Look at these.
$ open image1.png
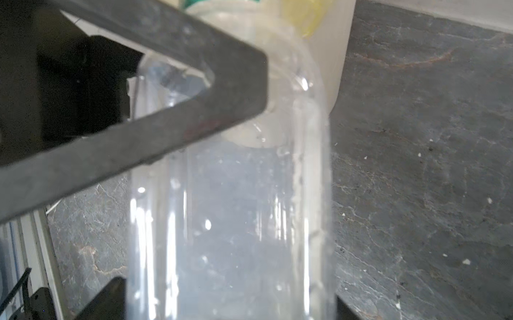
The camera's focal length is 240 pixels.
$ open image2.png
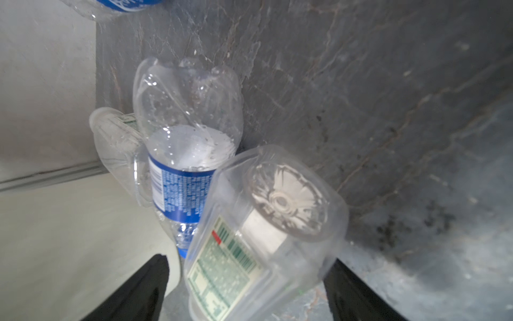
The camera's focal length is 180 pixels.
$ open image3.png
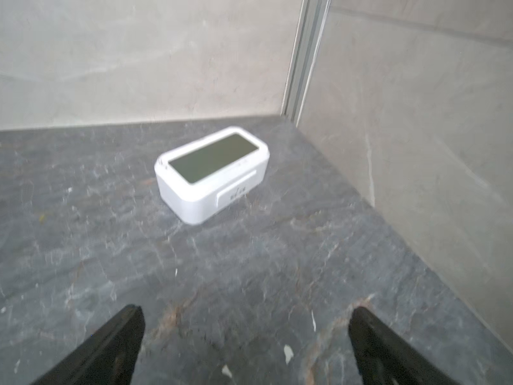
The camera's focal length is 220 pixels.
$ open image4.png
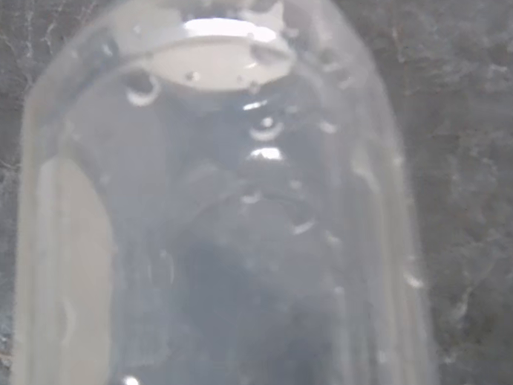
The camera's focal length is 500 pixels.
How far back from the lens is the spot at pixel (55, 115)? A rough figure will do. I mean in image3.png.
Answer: 359 mm
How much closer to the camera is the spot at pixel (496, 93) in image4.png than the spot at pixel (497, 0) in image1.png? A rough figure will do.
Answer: 278 mm
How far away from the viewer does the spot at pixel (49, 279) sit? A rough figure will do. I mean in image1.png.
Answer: 350 mm
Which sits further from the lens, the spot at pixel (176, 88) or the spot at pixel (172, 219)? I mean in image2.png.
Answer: the spot at pixel (172, 219)
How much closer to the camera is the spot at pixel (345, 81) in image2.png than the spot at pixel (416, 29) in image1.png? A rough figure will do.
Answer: 339 mm
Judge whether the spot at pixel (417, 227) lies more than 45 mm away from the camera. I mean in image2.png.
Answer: yep
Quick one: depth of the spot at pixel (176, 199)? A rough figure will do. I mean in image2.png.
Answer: 111 mm
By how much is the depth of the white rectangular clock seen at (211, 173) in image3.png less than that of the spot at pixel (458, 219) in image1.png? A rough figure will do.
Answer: 63 mm
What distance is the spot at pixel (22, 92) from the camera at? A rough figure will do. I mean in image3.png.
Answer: 325 mm
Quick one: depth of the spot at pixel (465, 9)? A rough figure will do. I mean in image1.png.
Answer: 418 mm
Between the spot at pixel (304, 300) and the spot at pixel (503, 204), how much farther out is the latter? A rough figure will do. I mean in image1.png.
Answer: 218 mm
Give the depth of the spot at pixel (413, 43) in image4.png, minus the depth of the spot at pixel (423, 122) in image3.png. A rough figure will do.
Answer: -160 mm
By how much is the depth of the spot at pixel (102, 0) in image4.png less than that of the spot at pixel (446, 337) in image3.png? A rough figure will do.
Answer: 31 mm
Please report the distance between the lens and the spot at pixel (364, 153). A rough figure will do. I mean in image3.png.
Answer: 372 mm
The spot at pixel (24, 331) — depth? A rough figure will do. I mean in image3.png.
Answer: 151 mm
